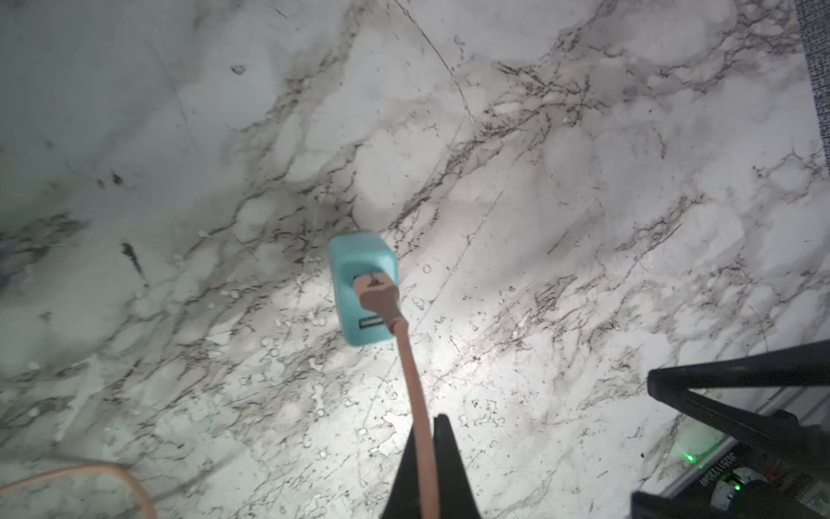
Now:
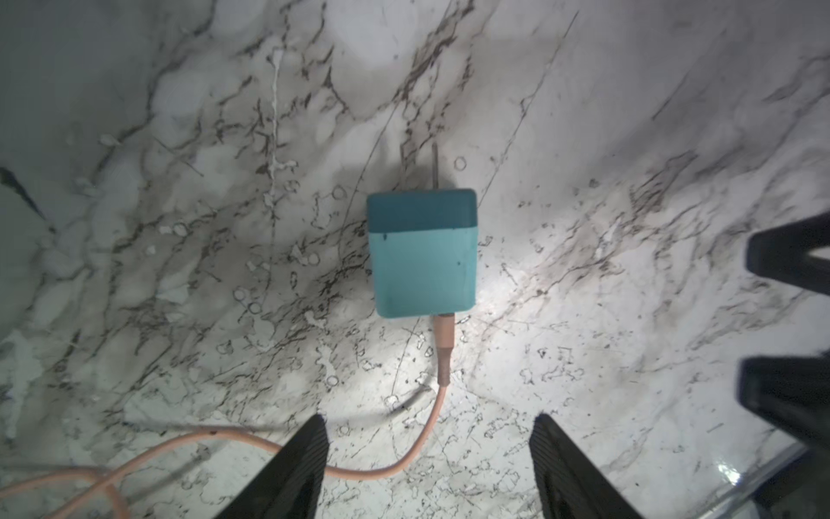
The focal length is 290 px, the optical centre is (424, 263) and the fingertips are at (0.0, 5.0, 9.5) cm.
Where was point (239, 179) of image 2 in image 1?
[282, 265]
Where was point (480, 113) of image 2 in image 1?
[442, 240]
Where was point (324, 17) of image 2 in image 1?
[353, 179]
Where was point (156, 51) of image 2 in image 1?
[247, 186]
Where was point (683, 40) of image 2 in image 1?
[564, 211]
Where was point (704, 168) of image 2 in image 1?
[581, 285]
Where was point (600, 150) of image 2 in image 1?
[515, 268]
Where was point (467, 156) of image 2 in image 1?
[432, 265]
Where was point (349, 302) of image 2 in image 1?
[342, 354]
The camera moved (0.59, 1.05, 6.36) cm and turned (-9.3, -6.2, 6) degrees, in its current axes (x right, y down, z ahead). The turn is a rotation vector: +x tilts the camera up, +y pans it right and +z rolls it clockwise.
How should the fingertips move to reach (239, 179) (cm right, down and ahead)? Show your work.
In image 1: (282, 265)
Lens distortion: small
Corrected for the turn = (282, 265) rotated by (9.3, 6.2, -6) degrees = (317, 231)
Disparity in x = 317 - 239 = 78 px
Pixels from centre = 317 - 424 = -107 px
Depth = (focal length × move right - pixels from centre × move ahead) / disparity = (290 × 0.59 - (-107) × 6.36) / 78 = (171.1 - (-680.52)) / 78 = 851.62 / 78 = 10.9 cm
Right of the camera ≈ -7.0 cm
Down from the camera ≈ -3.0 cm
From the fingertips = (right, down, depth) - fingertips = (-7.0, -3.0, 10.9) - (0.0, 5.0, 9.5) = (-7.0, -8.0, 1.4) cm
Between the fingers? no
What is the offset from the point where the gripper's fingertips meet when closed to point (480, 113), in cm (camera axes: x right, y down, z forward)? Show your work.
In image 1: (442, 240)
Lens distortion: small, but non-square pixels can throw off triangulation
Depth ≈ 11.8 cm
Right of the camera ≈ 2.3 cm
Down from the camera ≈ -5.8 cm
From the fingertips = (right, down, depth) - fingertips = (2.3, -5.8, 11.8) - (0.0, 5.0, 9.5) = (2.3, -10.8, 2.3) cm
Between the fingers? no
